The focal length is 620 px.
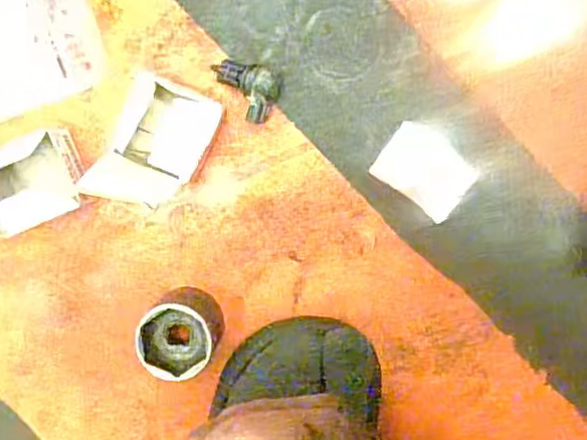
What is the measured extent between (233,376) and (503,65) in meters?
0.274

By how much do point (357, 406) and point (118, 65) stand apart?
10.92 inches

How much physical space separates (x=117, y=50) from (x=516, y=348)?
0.343 metres

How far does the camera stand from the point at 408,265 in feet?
1.408

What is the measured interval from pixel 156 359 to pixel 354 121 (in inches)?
8.24

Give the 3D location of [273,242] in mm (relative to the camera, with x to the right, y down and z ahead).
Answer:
(-14, 16, 434)

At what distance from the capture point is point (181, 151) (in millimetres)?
399

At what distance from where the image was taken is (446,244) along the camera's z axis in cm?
42.6

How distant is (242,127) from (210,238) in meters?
0.082

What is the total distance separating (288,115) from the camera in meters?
0.422

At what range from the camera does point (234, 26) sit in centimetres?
41.7

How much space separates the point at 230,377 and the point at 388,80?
8.89 inches

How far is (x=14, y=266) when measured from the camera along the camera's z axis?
44.4cm

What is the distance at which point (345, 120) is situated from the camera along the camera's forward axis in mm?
422

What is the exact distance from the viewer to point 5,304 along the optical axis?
450mm

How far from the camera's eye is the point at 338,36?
0.415 metres

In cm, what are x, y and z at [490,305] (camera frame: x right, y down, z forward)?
(13.5, 5.9, 43.6)

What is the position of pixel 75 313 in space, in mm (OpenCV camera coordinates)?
(-163, 70, 454)
